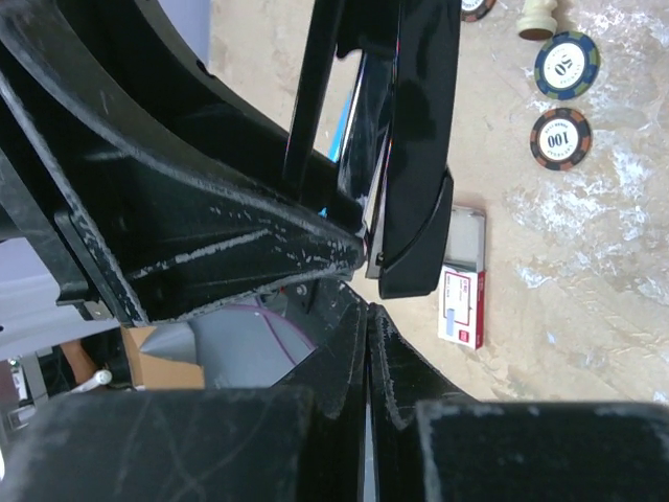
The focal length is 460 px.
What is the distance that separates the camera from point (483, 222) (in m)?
0.345

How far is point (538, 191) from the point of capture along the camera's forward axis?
30.5 centimetres

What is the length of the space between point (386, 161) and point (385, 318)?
58 mm

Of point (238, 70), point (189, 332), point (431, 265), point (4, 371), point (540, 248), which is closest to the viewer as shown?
point (431, 265)

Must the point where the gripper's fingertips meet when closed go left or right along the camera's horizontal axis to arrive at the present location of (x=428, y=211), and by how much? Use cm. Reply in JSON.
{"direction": "right", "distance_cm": 2.4}

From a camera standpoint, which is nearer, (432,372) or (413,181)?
(432,372)

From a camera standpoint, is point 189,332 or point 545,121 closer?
point 545,121

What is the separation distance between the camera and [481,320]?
0.364 m

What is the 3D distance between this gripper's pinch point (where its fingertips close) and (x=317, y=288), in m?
0.408

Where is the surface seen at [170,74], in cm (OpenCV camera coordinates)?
(-5.9, -6.4, 17.0)

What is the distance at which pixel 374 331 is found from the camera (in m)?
0.114

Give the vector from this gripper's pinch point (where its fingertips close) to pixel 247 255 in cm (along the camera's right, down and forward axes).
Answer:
(-4.1, -2.6, 1.8)

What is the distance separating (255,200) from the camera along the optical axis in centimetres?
14.9

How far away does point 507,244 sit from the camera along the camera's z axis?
33.5cm

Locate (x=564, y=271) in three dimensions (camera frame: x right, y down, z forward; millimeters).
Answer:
(160, 14, 302)

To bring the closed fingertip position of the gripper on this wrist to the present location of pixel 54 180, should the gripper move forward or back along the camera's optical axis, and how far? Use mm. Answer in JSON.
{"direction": "back", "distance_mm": 18}

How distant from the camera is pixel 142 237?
6.13 inches

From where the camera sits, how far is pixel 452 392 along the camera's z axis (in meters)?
0.075

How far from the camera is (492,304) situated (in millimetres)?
358

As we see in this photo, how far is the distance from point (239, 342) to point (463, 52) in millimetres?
591

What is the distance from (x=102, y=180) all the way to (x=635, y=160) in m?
0.272

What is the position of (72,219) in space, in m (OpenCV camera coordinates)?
(-0.076, -0.009, 0.137)

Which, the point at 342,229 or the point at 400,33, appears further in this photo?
the point at 342,229

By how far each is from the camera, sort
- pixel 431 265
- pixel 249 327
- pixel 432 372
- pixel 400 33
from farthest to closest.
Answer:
pixel 249 327
pixel 431 265
pixel 400 33
pixel 432 372

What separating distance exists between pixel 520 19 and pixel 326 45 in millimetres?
200

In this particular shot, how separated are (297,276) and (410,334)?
0.298m
